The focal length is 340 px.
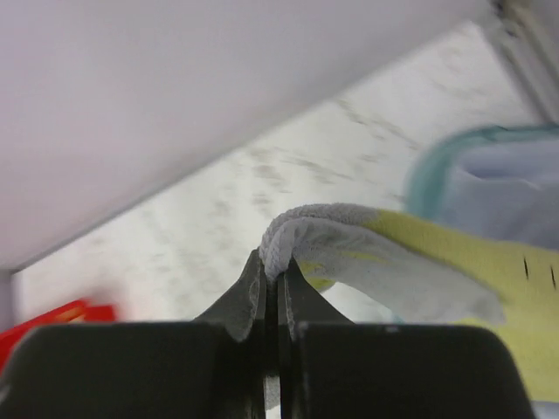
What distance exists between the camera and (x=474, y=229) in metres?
0.379

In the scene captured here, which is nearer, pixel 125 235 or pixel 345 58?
pixel 345 58

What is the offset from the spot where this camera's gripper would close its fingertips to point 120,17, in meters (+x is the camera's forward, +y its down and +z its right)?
(0.186, -0.212, -0.155)

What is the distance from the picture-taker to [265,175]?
58.5 cm

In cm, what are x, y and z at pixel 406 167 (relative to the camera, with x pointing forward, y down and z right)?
(47.4, -6.0, 17.9)

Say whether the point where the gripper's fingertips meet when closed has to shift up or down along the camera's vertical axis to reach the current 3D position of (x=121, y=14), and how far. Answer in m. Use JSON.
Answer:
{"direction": "up", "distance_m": 0.214}

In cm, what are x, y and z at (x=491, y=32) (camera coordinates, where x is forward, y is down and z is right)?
(45.5, -23.9, 28.7)

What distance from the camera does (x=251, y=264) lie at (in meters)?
0.127

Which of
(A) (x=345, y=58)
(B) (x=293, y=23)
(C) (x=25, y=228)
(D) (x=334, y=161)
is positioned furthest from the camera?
(C) (x=25, y=228)

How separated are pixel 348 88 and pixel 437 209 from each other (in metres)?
0.239

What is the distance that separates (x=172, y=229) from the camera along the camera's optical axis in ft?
2.200

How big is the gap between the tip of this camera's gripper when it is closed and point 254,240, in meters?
0.428

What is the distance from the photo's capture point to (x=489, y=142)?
36.8 centimetres

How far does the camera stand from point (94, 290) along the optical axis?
2.477 feet

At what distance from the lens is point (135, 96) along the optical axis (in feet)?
1.448

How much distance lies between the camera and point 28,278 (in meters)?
0.891

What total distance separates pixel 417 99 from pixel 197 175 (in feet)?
1.327

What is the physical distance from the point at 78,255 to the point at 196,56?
621 millimetres

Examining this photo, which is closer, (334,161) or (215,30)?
(215,30)

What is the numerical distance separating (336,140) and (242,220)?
0.682ft

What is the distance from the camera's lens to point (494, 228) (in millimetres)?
369

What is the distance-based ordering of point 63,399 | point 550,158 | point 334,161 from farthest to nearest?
point 334,161
point 550,158
point 63,399

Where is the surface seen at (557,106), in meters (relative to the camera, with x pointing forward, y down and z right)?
(0.405, -0.125, 0.335)

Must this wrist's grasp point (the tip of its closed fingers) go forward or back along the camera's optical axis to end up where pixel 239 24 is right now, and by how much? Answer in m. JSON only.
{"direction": "forward", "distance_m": 0.227}

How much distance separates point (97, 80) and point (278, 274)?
1.314 ft

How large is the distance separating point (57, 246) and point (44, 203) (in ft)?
0.800
